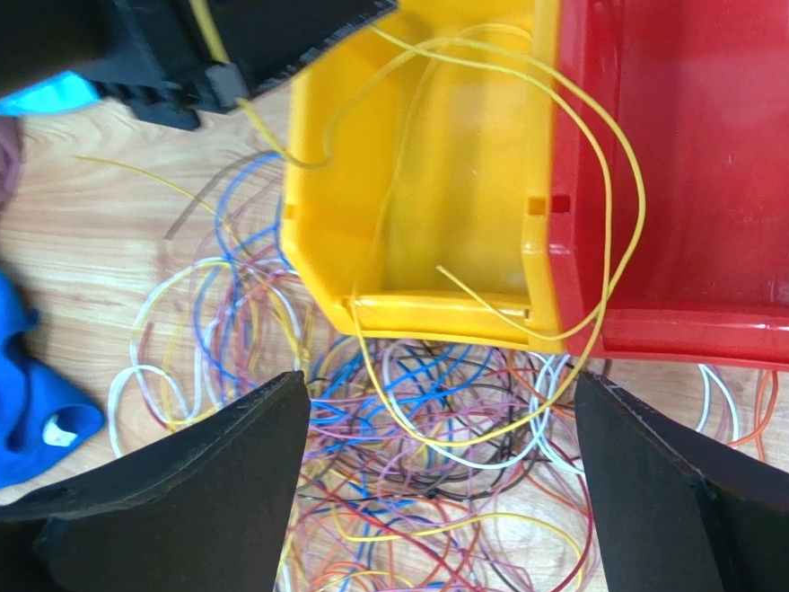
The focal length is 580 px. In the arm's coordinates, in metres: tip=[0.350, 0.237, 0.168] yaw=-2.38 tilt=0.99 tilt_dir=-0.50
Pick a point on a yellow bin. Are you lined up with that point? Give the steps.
Yellow bin: at (438, 167)
Going straight down, the gripper lands at: (573, 366)
Offset right in the picture ~ -0.070 m
Offset up in the picture ~ 0.107 m
Picture right, in the arm's axes = (cos(yaw), sin(yaw)) = (cos(-2.38), sin(-2.38)) = (-0.724, -0.690)
Picture up, in the arm's axes = (-sin(yaw), cos(yaw)) = (0.690, -0.724)
Move = offset right * picture right + offset up * picture up = -0.070 * (-0.724, -0.690) + 0.107 * (0.690, -0.724) = (0.125, -0.029) m
Target = tip + move = (0.350, 0.237) + (0.125, -0.029) = (0.475, 0.208) m
Distance to move = sqrt(0.125**2 + (-0.029)**2) = 0.128 m
Lined up (within 0.02 m)? 0.128 >= 0.02, so no
